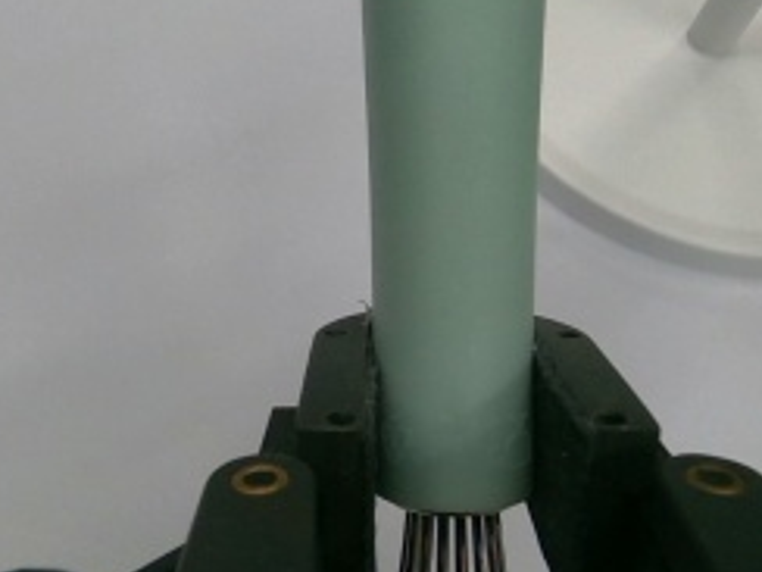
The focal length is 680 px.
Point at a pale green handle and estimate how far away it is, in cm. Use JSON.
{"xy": [454, 10], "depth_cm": 7.9}
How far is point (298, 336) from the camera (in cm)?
21.2
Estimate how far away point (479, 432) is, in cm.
8.5
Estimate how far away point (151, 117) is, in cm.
24.3
